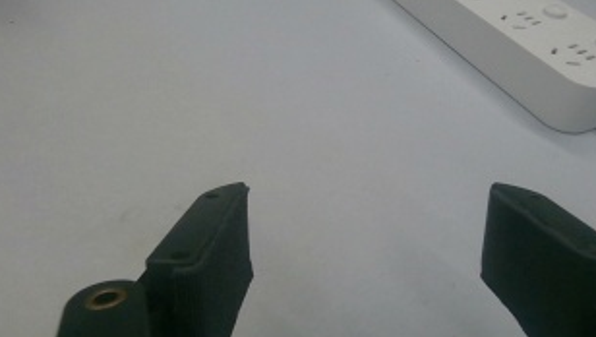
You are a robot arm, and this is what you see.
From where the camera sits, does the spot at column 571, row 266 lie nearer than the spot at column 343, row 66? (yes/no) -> Yes.
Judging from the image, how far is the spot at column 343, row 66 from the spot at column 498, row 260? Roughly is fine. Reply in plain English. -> approx 20 cm
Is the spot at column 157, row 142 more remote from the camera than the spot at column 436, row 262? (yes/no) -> Yes.
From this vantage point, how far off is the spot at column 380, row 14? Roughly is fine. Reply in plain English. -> I'd say 32 cm.
